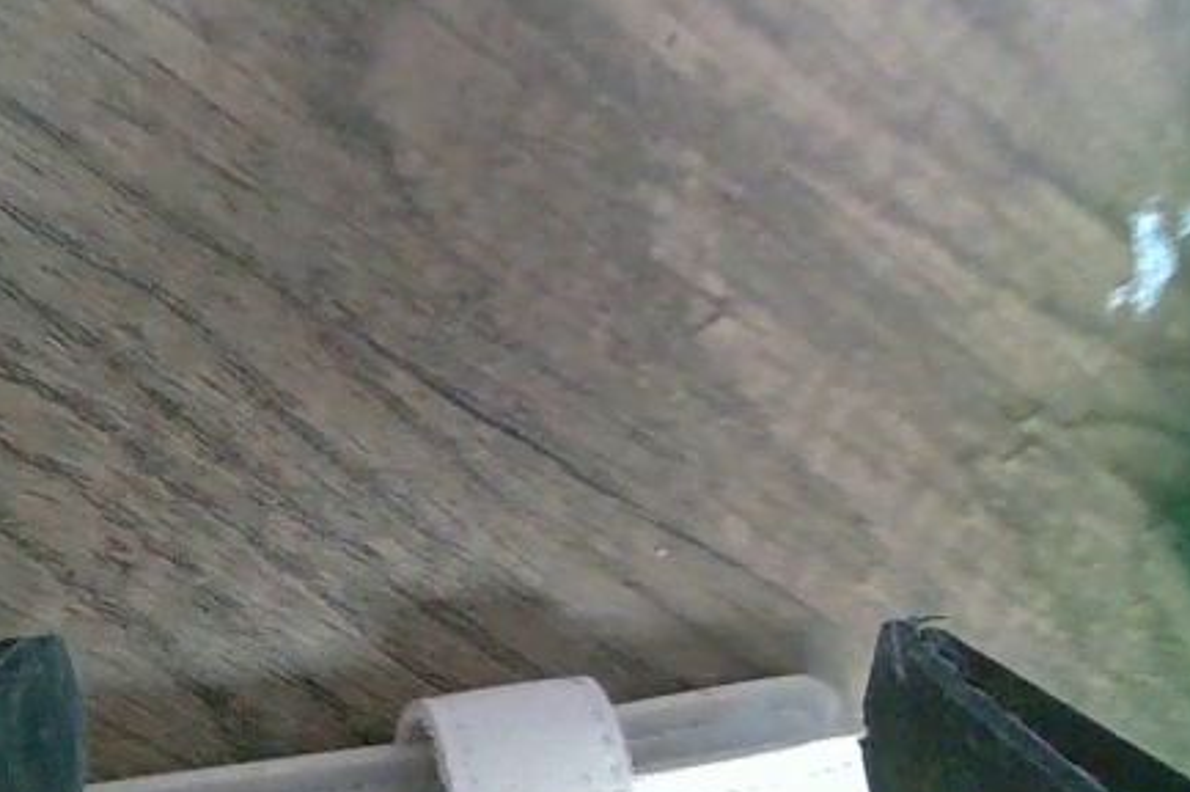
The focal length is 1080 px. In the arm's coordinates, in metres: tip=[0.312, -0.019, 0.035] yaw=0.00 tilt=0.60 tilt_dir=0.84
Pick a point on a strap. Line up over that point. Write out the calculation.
Strap: at (531, 754)
Where the gripper would land: (367, 616)
Error right in the image ≈ 0.013 m
Error up in the image ≈ -0.012 m
Image right, in the arm's axes = (cos(yaw), sin(yaw)) = (cos(0.00), sin(0.00)) = (1.000, 0.000)
Image up, in the arm's axes = (-sin(yaw), cos(yaw)) = (0.000, 1.000)
Move = error right × image right + error up × image up = 0.013 × (1.000, 0.000) + (-0.012) × (0.000, 1.000) = (0.013, -0.012) m
New position = tip + move = (0.312, -0.019) + (0.013, -0.012) = (0.325, -0.031) m
Distance to move = √(0.013² + (-0.012)²) = 0.018 m
Lined up already (within 0.02 m)? 0.018 < 0.02, so yes
